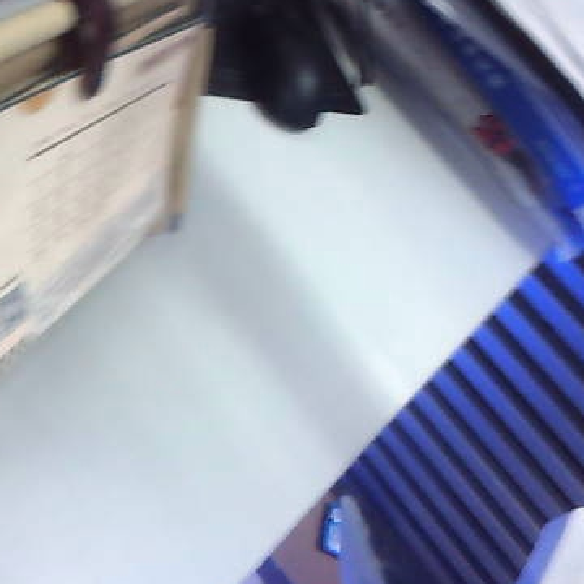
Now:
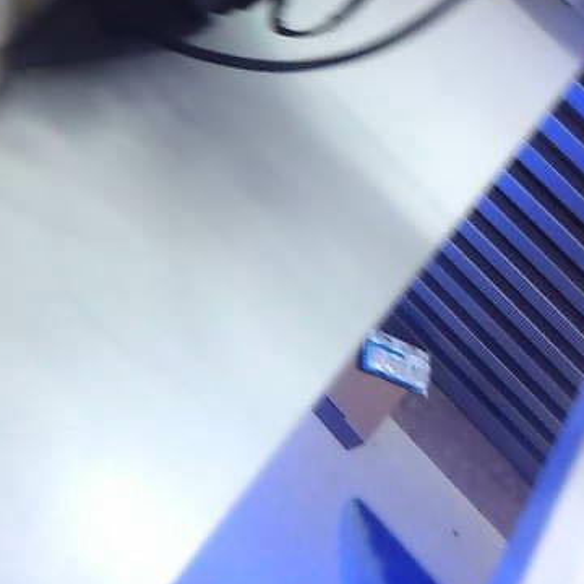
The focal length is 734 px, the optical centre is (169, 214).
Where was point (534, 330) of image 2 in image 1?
[494, 523]
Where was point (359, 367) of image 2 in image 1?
[319, 547]
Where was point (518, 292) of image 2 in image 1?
[479, 482]
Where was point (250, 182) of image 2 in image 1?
[237, 326]
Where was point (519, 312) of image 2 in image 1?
[480, 503]
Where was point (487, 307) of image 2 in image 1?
[449, 495]
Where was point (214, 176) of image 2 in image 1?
[206, 317]
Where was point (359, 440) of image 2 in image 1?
out of view
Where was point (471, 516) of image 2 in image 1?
out of view
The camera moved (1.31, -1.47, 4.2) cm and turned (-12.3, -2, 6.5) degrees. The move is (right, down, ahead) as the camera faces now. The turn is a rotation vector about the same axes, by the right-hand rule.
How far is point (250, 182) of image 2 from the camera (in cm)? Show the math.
Same point in image 1: (237, 326)
Lens distortion: small
Corrected for the turn = (237, 326) rotated by (12.3, 2, -6.5) degrees = (266, 158)
Parallax in y = 158 - 182 = -24 px
Pixels from centre = 158 - 214 = -56 px
Depth = (focal length * move down - pixels from centre * move ahead) / parallax = (734 * (-1.47) - (-56) * 4.2) / (-24) = (-1078.98 - (-235.2)) / (-24) = -843.78 / (-24) = 35.2 cm
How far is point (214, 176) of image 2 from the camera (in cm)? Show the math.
Same point in image 1: (206, 317)
Lens distortion: small
Corrected for the turn = (206, 317) rotated by (12.3, 2, -6.5) degrees = (234, 153)
Parallax in y = 153 - 176 = -23 px
Pixels from centre = 153 - 214 = -61 px
Depth = (focal length * move down - pixels from centre * move ahead) / parallax = (734 * (-1.47) - (-61) * 4.2) / (-23) = (-1078.98 - (-256.2)) / (-23) = -822.78 / (-23) = 35.8 cm
